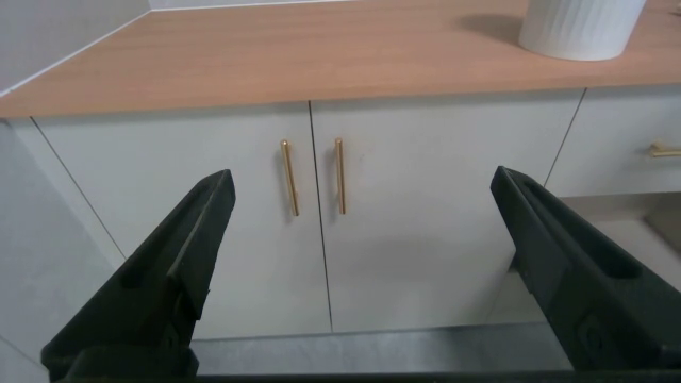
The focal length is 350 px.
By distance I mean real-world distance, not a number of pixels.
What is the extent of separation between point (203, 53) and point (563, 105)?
1.764 feet

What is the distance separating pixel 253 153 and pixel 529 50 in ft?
1.401

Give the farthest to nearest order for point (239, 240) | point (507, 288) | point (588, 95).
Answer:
1. point (507, 288)
2. point (239, 240)
3. point (588, 95)

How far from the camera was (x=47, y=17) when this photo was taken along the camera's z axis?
0.554m

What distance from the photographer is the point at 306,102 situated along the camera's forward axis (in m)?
0.448

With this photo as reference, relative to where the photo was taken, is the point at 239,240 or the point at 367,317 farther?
the point at 367,317

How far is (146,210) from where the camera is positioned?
55.6 centimetres

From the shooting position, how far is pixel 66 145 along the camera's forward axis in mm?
476

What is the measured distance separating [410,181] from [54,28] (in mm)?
612

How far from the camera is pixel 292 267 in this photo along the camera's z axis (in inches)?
26.36

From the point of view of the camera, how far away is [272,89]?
433mm

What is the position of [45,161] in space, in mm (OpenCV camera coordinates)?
(-406, -45, 492)

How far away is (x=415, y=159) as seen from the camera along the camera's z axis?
0.518 meters

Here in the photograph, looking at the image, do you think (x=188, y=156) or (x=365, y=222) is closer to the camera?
(x=188, y=156)

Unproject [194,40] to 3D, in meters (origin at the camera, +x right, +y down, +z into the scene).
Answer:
(-0.257, -0.273, 0.633)

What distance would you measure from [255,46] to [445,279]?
56.7cm

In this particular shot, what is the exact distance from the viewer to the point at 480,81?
1.429ft

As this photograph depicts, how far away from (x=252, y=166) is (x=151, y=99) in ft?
0.495

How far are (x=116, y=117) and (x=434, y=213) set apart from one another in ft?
1.590

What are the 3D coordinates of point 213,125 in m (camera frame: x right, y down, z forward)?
(-0.163, -0.090, 0.463)

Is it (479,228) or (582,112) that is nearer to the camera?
(582,112)

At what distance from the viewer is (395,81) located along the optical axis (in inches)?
17.29

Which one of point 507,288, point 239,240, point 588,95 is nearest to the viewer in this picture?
point 588,95
